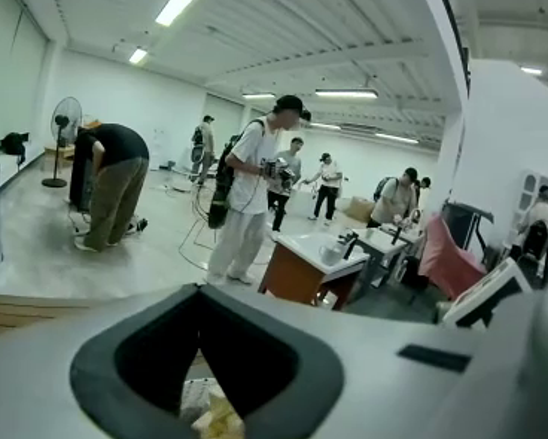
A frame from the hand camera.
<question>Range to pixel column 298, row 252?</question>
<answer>140 centimeters</answer>
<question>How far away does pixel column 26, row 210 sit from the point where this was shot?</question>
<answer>155 centimeters</answer>
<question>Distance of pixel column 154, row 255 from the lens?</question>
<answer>207 centimeters</answer>
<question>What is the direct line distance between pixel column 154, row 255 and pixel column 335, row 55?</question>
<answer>348 centimeters</answer>
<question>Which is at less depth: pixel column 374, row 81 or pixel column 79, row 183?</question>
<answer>pixel column 79, row 183</answer>
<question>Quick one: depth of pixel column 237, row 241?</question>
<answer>189 centimeters</answer>
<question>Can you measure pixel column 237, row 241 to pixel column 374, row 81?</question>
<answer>358 centimeters</answer>
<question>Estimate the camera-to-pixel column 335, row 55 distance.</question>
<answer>277 centimeters</answer>
